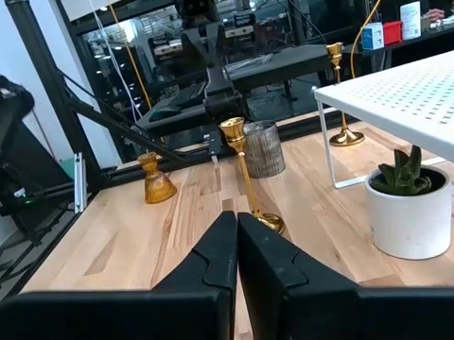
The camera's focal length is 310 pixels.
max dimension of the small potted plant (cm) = 10.8
